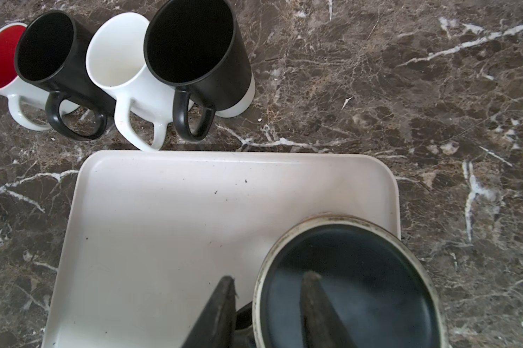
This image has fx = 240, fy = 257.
<question>Should a stitched panorama frame go on the left or right edge to reveal more space on the side of the gripper opposite the black mug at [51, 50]?
A: left B: right</question>
<answer>B</answer>
<question>A gripper heading camera-right to come level with the black mug halts here. Which error is this, overshot or stopped short?
A: overshot B: stopped short</question>
<answer>A</answer>
